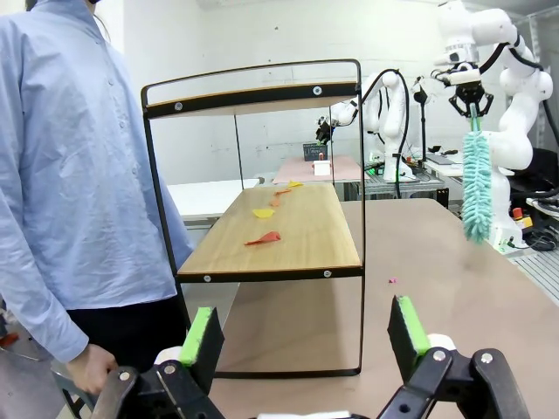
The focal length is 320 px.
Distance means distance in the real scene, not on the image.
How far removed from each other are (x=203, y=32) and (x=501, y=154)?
3441 mm

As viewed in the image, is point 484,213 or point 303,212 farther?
point 484,213

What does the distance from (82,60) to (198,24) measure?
3.269m

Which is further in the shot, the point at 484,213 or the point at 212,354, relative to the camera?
the point at 484,213

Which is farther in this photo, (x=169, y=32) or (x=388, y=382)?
(x=169, y=32)

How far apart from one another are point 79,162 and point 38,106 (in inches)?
4.07

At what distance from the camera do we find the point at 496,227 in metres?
0.852

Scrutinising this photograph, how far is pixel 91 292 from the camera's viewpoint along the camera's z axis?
0.407 m

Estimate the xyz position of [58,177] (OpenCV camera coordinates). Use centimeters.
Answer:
(-30.6, -5.1, 36.2)

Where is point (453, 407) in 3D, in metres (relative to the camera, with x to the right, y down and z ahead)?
(0.203, 0.225, 0.280)

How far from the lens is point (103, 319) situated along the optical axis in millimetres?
435

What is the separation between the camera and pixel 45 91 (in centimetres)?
32.2

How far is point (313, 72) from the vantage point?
3300mm

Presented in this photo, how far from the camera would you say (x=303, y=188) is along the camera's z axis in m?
0.654

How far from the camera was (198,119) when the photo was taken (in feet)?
10.023

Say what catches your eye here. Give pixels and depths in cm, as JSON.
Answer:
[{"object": "shelf", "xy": [288, 236], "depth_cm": 40.7}]

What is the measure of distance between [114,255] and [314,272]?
0.313 meters

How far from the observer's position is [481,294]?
1.581ft
